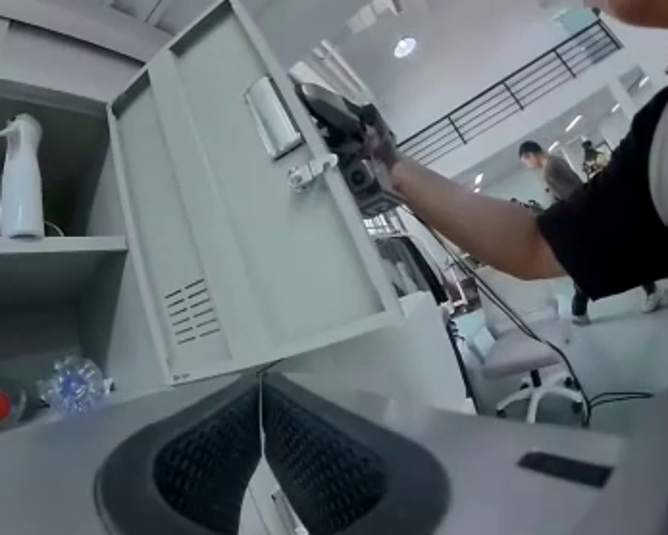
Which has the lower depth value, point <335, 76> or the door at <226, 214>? door at <226, 214>
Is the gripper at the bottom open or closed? The gripper looks closed at its tips.
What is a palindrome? A palindrome is a word or phrase that reads the same forwards and backwards.
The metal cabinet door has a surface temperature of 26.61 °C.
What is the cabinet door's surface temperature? 26.61 °C
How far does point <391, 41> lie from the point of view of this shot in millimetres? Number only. 5052
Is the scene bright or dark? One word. Bright
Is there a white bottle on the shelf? Yes, on the left.
